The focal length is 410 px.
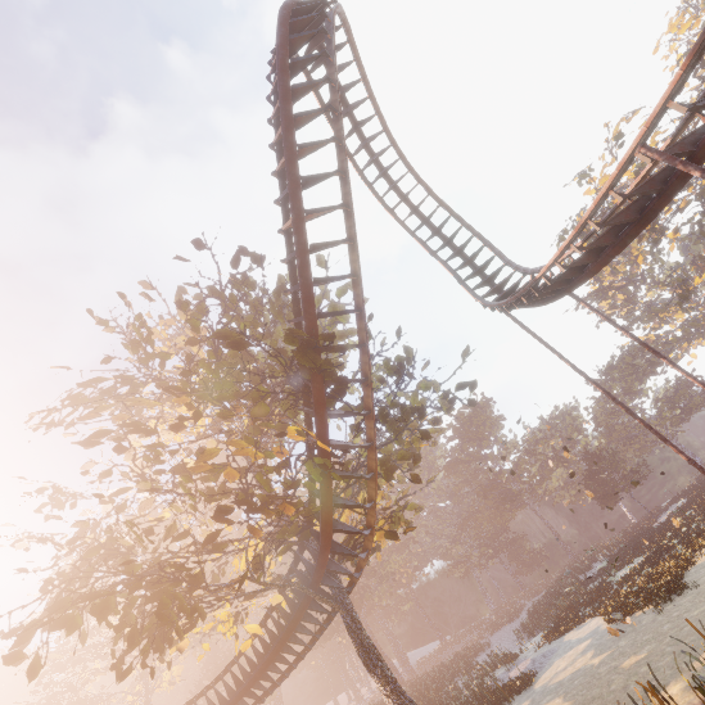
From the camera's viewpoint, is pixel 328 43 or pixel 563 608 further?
pixel 563 608

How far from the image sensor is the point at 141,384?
13596 millimetres

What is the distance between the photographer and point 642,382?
61077 millimetres

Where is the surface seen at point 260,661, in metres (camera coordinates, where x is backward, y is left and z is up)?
(-16.61, 3.95, -13.18)

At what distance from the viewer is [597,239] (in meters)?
11.3

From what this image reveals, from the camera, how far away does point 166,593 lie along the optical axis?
1039 cm

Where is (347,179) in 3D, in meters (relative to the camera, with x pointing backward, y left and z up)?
(-11.15, 0.16, 4.54)

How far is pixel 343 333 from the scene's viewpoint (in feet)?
57.7

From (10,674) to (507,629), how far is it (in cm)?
6928

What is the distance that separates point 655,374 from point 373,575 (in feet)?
157

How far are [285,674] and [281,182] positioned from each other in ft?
63.1

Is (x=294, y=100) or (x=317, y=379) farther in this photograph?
(x=294, y=100)

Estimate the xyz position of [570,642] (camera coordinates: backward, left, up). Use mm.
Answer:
(-22018, -11998, -16034)

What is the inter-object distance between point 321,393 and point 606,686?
14.4 m

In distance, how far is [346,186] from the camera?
11165 millimetres

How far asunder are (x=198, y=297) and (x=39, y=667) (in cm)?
1554

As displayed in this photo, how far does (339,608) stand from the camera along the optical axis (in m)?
12.7

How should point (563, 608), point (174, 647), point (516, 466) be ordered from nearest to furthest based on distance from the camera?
point (174, 647) → point (563, 608) → point (516, 466)

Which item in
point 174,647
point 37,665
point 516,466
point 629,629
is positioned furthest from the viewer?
point 516,466

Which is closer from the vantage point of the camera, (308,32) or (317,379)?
(317,379)

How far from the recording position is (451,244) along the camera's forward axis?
22.4m

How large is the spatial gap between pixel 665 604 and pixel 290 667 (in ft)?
53.3

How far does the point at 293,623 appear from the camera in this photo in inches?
561
